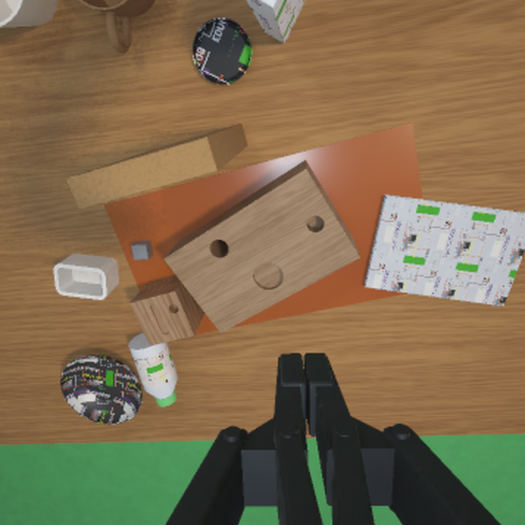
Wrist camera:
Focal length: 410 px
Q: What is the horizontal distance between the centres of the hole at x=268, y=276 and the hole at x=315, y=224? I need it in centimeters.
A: 8.3
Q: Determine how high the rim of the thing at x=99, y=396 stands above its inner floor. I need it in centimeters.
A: 2.5
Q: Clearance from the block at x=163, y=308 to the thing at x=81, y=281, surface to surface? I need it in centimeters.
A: 4.2
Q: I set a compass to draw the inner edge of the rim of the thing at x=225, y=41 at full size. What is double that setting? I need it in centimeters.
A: 6.4
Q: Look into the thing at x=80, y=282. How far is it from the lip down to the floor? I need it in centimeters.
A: 3.4
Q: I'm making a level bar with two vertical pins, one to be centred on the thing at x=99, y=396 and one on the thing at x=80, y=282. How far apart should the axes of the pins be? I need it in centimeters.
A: 18.4
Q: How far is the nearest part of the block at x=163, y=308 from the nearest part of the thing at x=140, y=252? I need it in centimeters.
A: 3.6
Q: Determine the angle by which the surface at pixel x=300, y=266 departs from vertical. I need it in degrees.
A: 90
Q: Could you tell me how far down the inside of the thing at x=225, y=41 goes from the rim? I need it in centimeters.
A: 0.8
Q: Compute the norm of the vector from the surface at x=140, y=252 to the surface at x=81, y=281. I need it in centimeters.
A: 11.4
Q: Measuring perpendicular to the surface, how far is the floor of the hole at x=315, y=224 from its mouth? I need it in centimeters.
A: 1.9
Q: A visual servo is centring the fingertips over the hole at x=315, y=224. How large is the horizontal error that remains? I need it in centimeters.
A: 3.2
